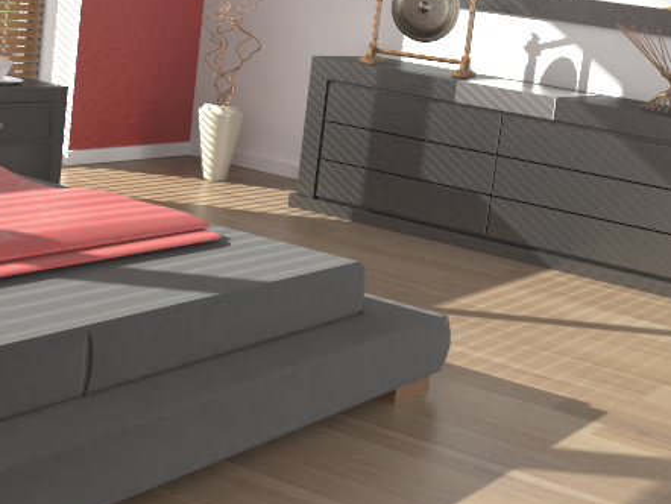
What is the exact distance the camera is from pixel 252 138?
20.2 ft

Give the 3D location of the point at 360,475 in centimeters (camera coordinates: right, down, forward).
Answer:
(5, 44, 268)

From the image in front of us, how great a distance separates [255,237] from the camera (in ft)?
10.7

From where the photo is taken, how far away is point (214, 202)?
5.27 meters

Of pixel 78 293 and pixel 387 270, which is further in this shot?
pixel 387 270

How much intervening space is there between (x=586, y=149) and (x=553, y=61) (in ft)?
2.45

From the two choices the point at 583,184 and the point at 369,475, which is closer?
the point at 369,475

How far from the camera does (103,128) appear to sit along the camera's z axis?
5844mm

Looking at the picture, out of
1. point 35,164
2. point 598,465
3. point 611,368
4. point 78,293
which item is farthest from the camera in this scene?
point 35,164

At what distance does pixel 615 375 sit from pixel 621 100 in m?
1.67

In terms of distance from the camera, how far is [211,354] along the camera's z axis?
8.86 feet

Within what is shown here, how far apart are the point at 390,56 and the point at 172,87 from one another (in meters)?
1.08

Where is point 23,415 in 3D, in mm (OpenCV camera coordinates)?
(-514, 268, 2271)

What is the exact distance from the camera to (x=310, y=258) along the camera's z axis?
10.2 ft

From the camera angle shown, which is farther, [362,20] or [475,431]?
[362,20]

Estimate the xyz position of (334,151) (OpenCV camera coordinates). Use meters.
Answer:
(0.00, -0.40, 5.25)

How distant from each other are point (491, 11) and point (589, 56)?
472 millimetres

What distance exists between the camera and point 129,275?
2.76 m

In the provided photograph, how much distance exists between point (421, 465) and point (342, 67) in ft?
8.80

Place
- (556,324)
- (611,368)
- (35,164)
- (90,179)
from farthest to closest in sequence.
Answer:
(90,179), (35,164), (556,324), (611,368)

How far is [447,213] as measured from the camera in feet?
16.4

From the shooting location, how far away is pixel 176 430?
7.84 feet

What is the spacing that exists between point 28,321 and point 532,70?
3381mm
